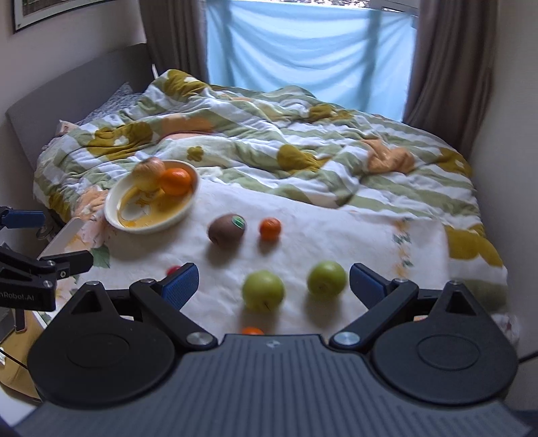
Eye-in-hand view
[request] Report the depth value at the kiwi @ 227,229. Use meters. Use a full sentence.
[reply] In camera coordinates, the kiwi @ 227,229 has a depth of 0.353 meters.
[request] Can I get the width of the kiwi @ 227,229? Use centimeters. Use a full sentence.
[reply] The physical width of the kiwi @ 227,229 comes out to 4.8 centimeters.
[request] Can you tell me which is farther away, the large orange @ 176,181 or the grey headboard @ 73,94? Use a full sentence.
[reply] For the large orange @ 176,181 versus the grey headboard @ 73,94, the deeper object is the grey headboard.
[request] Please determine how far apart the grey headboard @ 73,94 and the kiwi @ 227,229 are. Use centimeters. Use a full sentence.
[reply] Measured point to point, the grey headboard @ 73,94 and the kiwi @ 227,229 are 132.1 centimeters apart.
